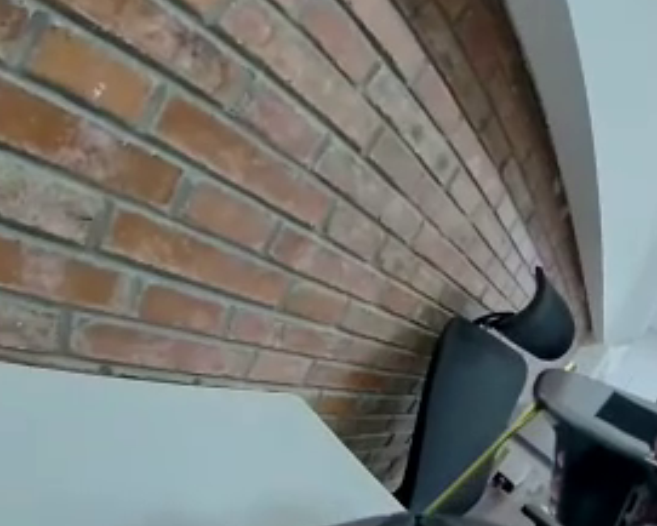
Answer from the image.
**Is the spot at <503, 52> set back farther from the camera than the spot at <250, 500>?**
Yep.

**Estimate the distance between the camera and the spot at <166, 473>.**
Around 12.3 inches.

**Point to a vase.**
Can't see any vase.

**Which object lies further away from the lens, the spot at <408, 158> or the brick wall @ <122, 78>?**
The spot at <408, 158>.

